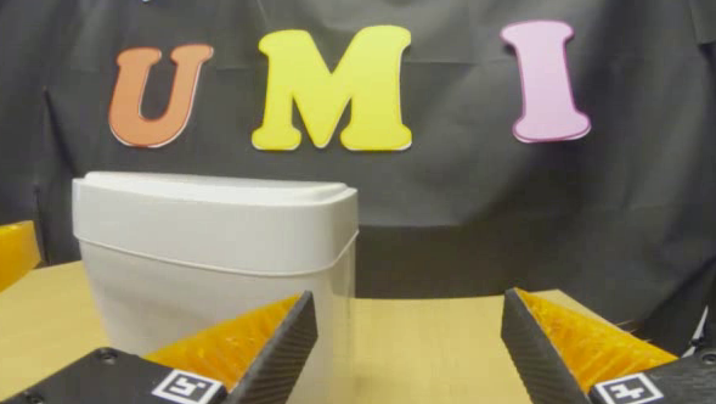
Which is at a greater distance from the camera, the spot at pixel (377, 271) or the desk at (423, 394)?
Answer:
The spot at pixel (377, 271)
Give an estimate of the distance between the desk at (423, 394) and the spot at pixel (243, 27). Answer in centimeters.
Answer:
90.1 centimeters
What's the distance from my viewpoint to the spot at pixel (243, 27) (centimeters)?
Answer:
81.1 centimeters
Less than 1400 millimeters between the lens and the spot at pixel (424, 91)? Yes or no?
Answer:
Yes
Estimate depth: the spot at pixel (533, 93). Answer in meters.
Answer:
0.667 meters
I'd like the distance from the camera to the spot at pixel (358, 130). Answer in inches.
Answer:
30.0 inches
